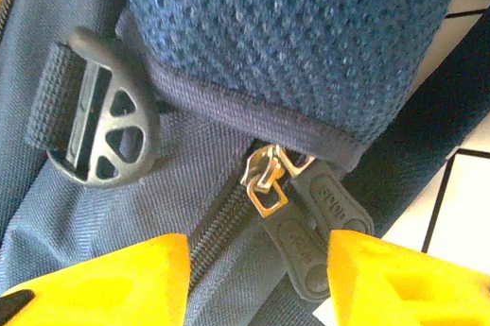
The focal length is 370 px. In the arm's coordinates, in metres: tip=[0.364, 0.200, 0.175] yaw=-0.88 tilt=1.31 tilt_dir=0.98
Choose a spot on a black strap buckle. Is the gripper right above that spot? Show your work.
Black strap buckle: at (104, 114)
Spot straight below the gripper: (286, 260)
Offset right in the image ≈ 0.001 m
Offset up in the image ≈ 0.019 m
Image right, in the arm's axes = (cos(yaw), sin(yaw)) = (cos(-0.88), sin(-0.88)) = (0.637, -0.771)
Image up, in the arm's axes = (-sin(yaw), cos(yaw)) = (0.771, 0.637)
Move = offset right × image right + offset up × image up = 0.001 × (0.637, -0.771) + 0.019 × (0.771, 0.637) = (0.015, 0.011) m
Target = tip + move = (0.364, 0.200) + (0.015, 0.011) = (0.379, 0.211) m
Length of the move = √(0.015² + 0.011²) = 0.019 m
Lined up (within 0.02 m)? 0.019 < 0.02, so yes
